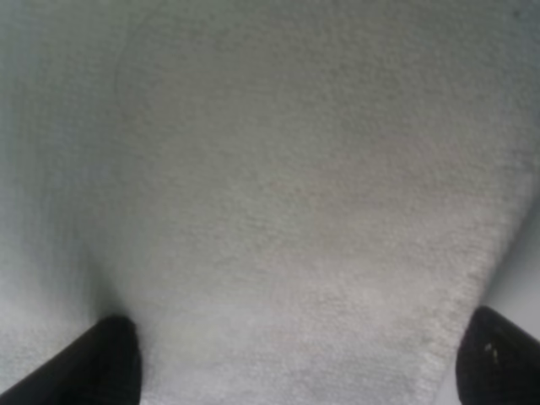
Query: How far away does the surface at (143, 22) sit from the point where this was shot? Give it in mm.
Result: 90
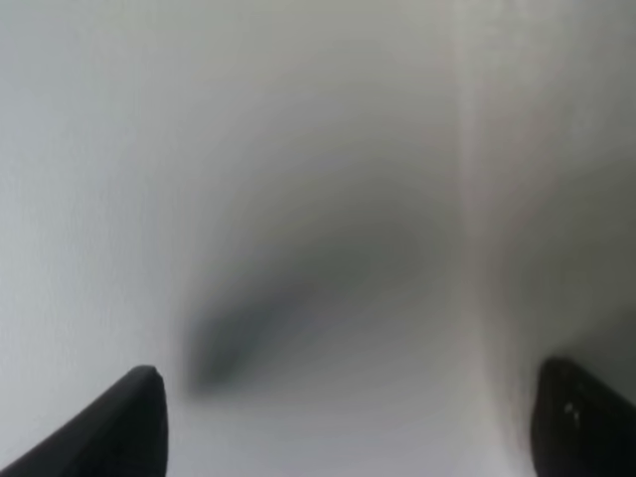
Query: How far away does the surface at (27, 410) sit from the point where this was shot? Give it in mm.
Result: 138
